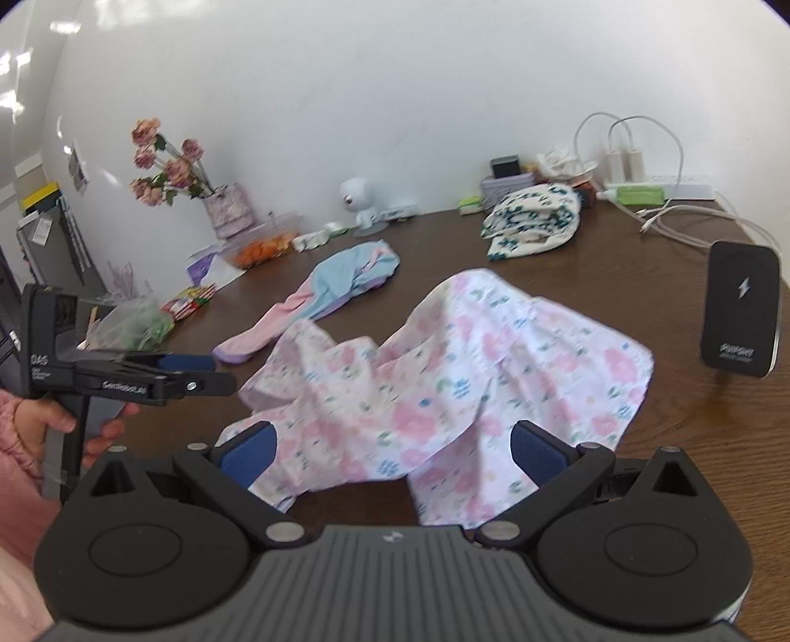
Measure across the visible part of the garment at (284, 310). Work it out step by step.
Physical span ~ 31.7 cm
Edge pixels: (213, 350), (392, 250)
Span in the image = sqrt((392 - 213)**2 + (350 - 250)**2) = 205 px
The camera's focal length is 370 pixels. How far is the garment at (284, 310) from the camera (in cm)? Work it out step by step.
Distance from the camera = focal length * physical span / span in the image = 370 * 31.7 / 205 = 57.2 cm
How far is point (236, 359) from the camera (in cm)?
47.2
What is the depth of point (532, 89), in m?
0.54
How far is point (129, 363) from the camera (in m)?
0.25
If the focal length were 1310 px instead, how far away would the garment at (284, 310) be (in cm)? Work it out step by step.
Distance from the camera = focal length * physical span / span in the image = 1310 * 31.7 / 205 = 202.6 cm
